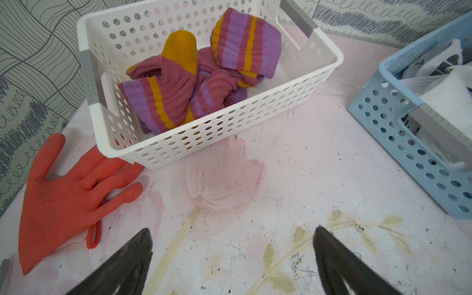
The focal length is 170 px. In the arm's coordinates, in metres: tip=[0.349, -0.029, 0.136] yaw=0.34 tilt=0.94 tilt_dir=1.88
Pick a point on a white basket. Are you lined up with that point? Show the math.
White basket: pixel (123, 34)
Going straight down, the gripper lands at: (228, 235)
Gap right in the picture ≈ -0.165 m
Gap up in the picture ≈ 0.258 m
Picture right, in the arm's axes = (cos(yaw), sin(yaw)) = (cos(0.34), sin(0.34)) = (0.943, 0.333)
Picture up, in the arm's axes = (-sin(yaw), cos(yaw)) = (-0.333, 0.943)
Move = gap right * picture right + gap up * picture up = -0.165 * (0.943, 0.333) + 0.258 * (-0.333, 0.943) = (-0.242, 0.188) m
Target = tip + move = (0.349, -0.029) + (-0.242, 0.188) = (0.107, 0.159) m
Length of the move = sqrt((-0.242)^2 + 0.188^2) = 0.306 m
Lined up (within 0.02 m)? 0.306 >= 0.02, so no
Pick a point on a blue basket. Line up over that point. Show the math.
Blue basket: pixel (386, 100)
Going straight down, the gripper lands at: (228, 235)
Gap right in the picture ≈ 0.201 m
Gap up in the picture ≈ 0.144 m
Picture right, in the arm's axes = (cos(yaw), sin(yaw)) = (cos(0.34), sin(0.34)) = (0.943, 0.333)
Picture up, in the arm's axes = (-sin(yaw), cos(yaw)) = (-0.333, 0.943)
Move = gap right * picture right + gap up * picture up = 0.201 * (0.943, 0.333) + 0.144 * (-0.333, 0.943) = (0.142, 0.203) m
Target = tip + move = (0.349, -0.029) + (0.142, 0.203) = (0.491, 0.174) m
Length of the move = sqrt(0.142^2 + 0.203^2) = 0.248 m
Lined up before moving (within 0.02 m)? 0.248 >= 0.02, so no
